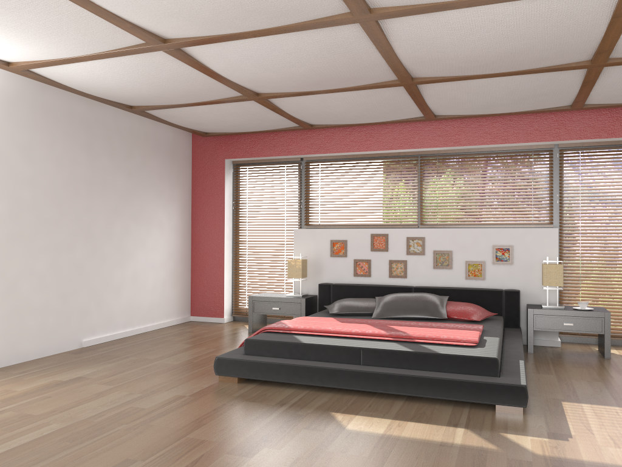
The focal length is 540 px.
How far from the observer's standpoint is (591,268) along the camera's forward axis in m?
5.66

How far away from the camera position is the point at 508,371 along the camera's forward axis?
11.9 feet

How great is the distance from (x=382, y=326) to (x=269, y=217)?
9.72 ft

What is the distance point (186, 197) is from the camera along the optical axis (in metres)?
7.00

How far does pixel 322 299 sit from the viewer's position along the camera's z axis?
20.1ft

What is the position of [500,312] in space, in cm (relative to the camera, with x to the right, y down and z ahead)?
(192, 81, 547)

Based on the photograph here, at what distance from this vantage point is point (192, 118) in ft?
18.5

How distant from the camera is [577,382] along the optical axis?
4.08 m

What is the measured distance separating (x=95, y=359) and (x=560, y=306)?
4341 mm

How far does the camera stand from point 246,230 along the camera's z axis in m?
7.08

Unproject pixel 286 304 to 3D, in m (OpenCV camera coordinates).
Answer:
(-0.28, 0.79, 6.02)

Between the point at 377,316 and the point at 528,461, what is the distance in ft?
8.73

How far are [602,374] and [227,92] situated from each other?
12.9ft

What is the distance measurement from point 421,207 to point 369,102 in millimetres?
1725

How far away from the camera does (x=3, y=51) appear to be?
12.2 feet

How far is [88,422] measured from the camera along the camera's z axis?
3.13m

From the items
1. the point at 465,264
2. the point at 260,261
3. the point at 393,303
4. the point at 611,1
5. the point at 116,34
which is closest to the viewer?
the point at 611,1

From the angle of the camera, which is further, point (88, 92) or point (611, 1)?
point (88, 92)

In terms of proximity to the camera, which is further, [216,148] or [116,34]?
[216,148]

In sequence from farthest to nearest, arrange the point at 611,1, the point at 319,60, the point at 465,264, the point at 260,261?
the point at 260,261
the point at 465,264
the point at 319,60
the point at 611,1

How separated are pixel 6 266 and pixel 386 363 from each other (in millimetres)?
3226

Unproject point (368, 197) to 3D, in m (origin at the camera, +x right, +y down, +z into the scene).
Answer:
(0.69, -0.43, 6.45)

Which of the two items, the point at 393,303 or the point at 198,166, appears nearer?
the point at 393,303
